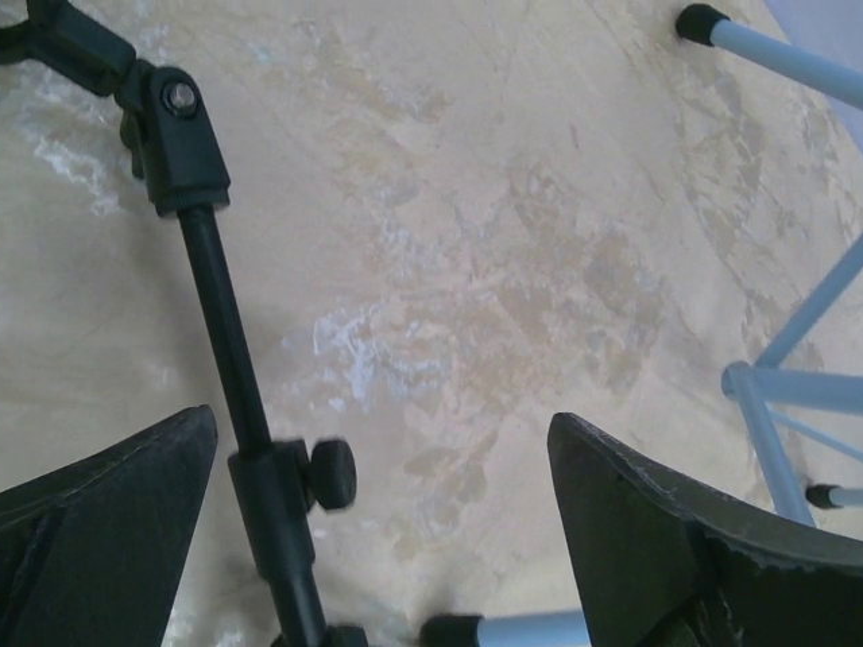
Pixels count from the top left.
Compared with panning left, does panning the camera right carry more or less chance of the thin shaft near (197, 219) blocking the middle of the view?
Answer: Less.
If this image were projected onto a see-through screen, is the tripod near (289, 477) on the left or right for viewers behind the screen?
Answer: Right.
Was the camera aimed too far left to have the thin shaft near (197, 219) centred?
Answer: No.
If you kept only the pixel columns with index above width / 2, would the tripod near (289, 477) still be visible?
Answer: No.
